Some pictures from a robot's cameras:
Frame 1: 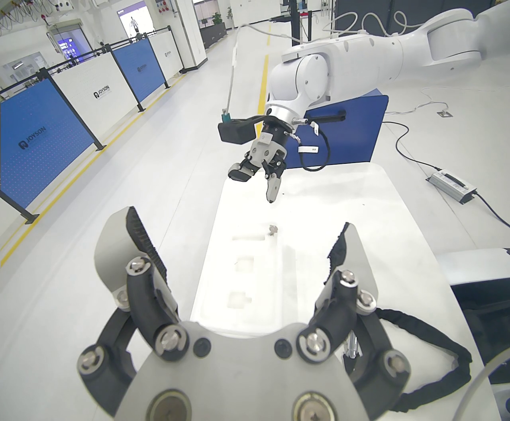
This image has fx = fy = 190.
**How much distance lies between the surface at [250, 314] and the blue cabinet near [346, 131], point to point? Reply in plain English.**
The distance from the surface at [250, 314] to the blue cabinet near [346, 131] is 69.3 cm.

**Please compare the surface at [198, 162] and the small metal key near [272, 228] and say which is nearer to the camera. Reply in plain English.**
For the surface at [198, 162] versus the small metal key near [272, 228], closer to the camera is the small metal key near [272, 228].

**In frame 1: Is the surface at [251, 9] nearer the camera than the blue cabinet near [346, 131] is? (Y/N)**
N

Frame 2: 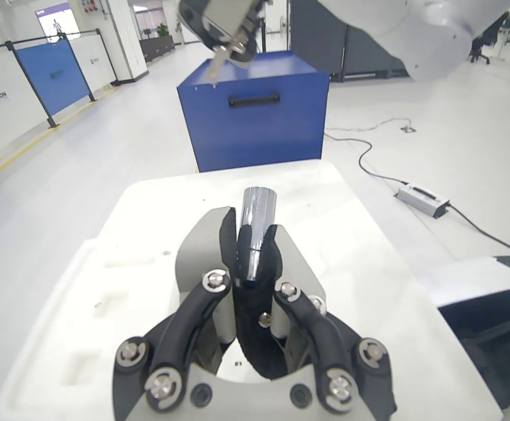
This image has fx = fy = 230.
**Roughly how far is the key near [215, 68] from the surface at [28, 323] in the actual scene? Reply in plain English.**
Straight-line distance, the key near [215, 68] to the surface at [28, 323]: 145.0 cm.

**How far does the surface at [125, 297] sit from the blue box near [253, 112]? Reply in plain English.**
The straight-line distance between the blue box near [253, 112] and the surface at [125, 297] is 55.9 cm.

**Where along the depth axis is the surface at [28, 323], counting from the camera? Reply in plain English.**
In camera coordinates, the surface at [28, 323] has a depth of 96.8 cm.

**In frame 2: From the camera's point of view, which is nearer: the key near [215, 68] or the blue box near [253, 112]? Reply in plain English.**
Of the blue box near [253, 112] and the key near [215, 68], the one nearer the lens is the key.

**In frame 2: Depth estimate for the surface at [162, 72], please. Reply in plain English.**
The distance between the camera and the surface at [162, 72] comes out to 601.9 cm.

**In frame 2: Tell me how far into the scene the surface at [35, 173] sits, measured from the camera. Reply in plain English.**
Measured from the camera, the surface at [35, 173] is 227.4 cm away.

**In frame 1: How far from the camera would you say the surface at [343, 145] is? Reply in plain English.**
In camera coordinates, the surface at [343, 145] has a depth of 72.9 cm.

